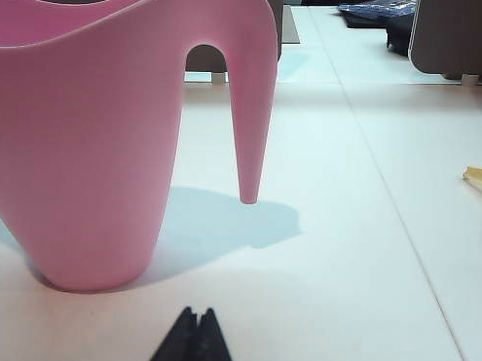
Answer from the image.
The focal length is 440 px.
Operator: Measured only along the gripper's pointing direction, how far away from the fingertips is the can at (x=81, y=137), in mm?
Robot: Roughly 139 mm.
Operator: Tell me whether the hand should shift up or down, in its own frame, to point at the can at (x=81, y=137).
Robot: In the tool frame, pointing straight at the can at (x=81, y=137) requires the gripper to move down.
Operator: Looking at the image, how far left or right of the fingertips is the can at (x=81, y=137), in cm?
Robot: 7.8 cm left to line up with the can at (x=81, y=137).
